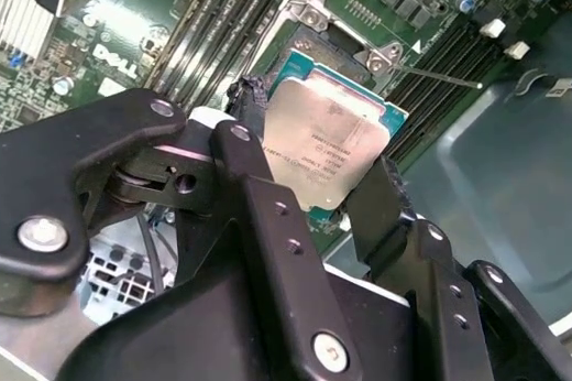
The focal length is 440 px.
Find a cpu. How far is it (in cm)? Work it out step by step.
Pixel: (329, 145)
Opposite edges: (267, 109), (368, 168)
Span in the image = √((368 − 267)² + (168 − 109)²) = 117 px
Actual span ≈ 4.2 cm
Depth = focal length × actual span / span in the image = 440 × 4.2 / 117 = 15.8 cm
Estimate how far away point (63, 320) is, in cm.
6.3
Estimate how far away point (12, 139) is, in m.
0.074
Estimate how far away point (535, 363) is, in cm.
9.5
